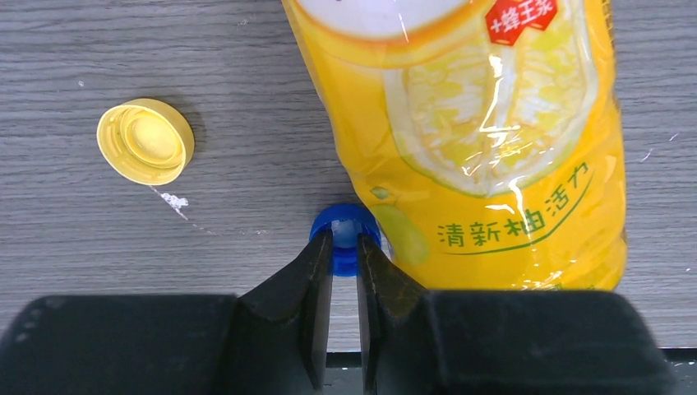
After a quarter turn clockwise, is the yellow bottle at (493, 148) below or above the blue cap at (346, 222)? -> Below.
Does the yellow bottle at (493, 148) fail to be farther from the camera than the yellow cap at (145, 141)? -> Yes.
Of the yellow bottle at (493, 148) and the yellow cap at (145, 141), how many sit further left in the photo than the yellow cap at (145, 141): one or none? -> None.
Which edge of the image, right or left, should be trimmed inward to remove the blue cap at (346, 222) while keeping the yellow cap at (145, 141)? -> Right.
